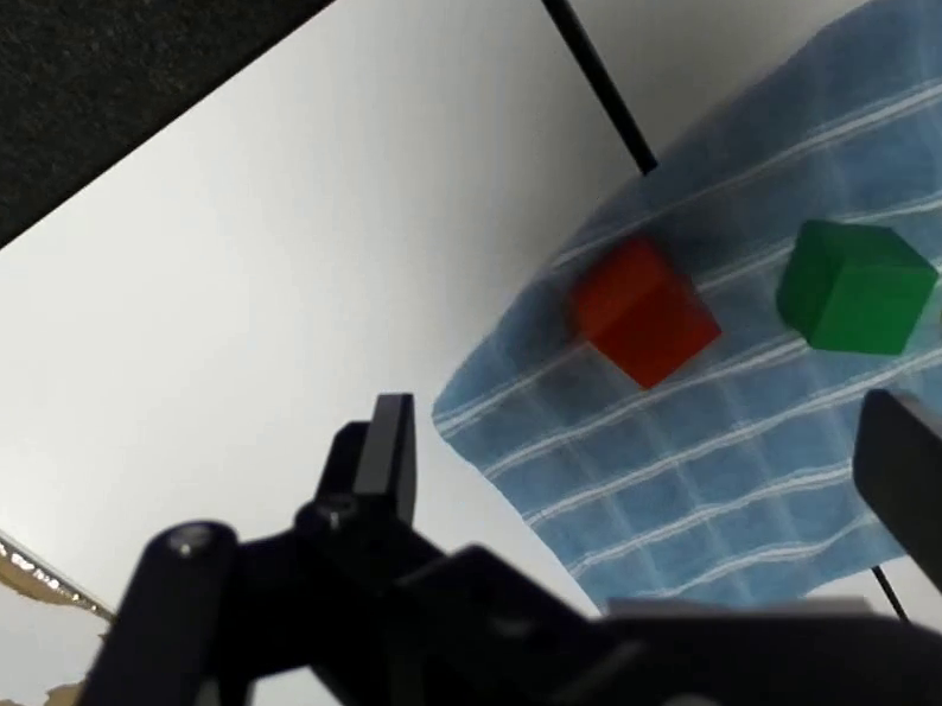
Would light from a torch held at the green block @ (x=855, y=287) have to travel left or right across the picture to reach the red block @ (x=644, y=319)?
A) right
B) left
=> B
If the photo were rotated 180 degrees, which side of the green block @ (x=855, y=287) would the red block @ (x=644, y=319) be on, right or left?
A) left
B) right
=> B
